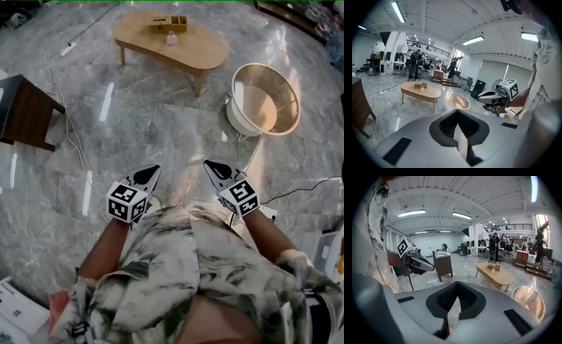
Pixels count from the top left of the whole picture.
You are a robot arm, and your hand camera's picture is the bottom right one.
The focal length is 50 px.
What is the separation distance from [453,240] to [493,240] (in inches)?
202.71

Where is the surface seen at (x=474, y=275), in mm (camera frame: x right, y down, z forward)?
(611, 598, 1670)

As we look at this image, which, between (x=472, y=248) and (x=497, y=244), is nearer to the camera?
(x=497, y=244)

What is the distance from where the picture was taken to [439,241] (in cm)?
567.6

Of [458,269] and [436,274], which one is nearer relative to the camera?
[436,274]

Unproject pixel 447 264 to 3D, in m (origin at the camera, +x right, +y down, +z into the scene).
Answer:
(-0.309, 0.182, 1.498)

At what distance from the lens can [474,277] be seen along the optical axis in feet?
5.105

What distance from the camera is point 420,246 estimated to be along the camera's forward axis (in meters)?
4.896

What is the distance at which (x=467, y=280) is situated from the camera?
4.802ft

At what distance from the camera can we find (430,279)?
162.2cm

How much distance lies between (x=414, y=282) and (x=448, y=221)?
3.883m

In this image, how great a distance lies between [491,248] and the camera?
2196 millimetres

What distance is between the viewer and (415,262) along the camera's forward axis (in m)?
0.163

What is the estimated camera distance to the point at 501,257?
220.8cm

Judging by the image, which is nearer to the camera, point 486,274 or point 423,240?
point 486,274

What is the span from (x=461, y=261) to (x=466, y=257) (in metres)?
0.974

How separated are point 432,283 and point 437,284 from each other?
19.3 cm
